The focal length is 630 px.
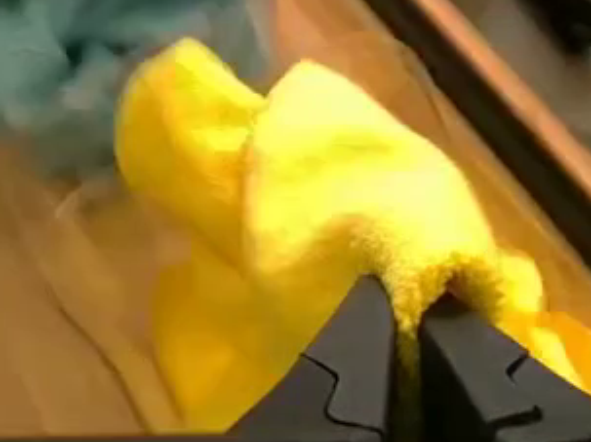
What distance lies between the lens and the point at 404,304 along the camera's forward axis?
92mm

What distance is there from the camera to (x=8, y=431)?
328mm

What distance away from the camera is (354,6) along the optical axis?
409 mm

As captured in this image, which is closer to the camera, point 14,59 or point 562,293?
point 14,59

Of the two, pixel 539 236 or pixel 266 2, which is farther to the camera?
pixel 266 2

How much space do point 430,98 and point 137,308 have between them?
206mm

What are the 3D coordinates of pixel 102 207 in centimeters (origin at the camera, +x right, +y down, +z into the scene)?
(-10.9, -0.8, 37.1)

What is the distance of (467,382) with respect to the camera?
0.224ft

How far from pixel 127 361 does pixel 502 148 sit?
0.234 m

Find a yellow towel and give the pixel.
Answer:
(315, 195)

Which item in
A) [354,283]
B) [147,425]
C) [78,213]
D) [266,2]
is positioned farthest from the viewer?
[266,2]

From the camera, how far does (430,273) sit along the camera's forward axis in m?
0.092

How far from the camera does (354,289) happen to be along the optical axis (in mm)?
101

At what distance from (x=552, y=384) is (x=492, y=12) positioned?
152.6 centimetres

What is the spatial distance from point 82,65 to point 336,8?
17.7 cm

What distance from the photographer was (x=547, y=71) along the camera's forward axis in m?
1.364

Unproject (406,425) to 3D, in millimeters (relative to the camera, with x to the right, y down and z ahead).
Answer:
(16, 29, 90)

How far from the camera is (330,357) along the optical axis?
75 millimetres
